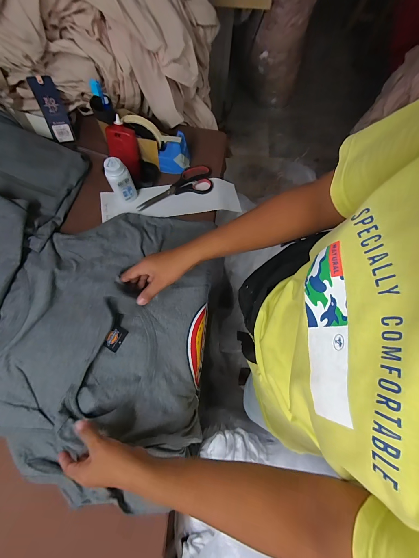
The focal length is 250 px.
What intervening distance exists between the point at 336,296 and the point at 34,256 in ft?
1.753

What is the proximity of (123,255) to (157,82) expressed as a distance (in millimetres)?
369

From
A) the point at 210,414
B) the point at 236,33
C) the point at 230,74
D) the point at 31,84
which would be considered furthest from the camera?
the point at 230,74

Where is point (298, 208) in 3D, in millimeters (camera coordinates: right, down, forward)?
(133, -106, 366)

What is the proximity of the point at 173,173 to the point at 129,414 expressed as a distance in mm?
503

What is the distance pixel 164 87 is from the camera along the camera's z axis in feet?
1.726

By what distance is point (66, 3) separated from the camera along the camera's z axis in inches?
15.53

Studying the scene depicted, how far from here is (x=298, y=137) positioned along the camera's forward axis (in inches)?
61.15

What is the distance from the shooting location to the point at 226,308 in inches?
37.67

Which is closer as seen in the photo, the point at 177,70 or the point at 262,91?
the point at 177,70

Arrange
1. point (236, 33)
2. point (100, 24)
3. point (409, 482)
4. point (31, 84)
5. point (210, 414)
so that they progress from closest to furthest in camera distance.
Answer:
point (409, 482), point (100, 24), point (31, 84), point (210, 414), point (236, 33)

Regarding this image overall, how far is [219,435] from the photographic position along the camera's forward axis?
0.553 metres

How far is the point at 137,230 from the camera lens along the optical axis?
0.514 m

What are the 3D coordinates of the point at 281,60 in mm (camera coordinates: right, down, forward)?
(406, -1229, 1383)

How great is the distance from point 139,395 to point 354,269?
0.393 metres

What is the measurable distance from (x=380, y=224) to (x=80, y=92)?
0.628 metres

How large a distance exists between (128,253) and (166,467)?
36.8 cm

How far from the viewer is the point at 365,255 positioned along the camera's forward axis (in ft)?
0.673

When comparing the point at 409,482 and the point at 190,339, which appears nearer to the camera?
the point at 409,482

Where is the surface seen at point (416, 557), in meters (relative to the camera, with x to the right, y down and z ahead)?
(0.137, 0.184, 0.163)

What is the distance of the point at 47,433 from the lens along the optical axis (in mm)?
402

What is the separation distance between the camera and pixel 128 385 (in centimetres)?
42.7

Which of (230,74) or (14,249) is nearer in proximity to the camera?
(14,249)
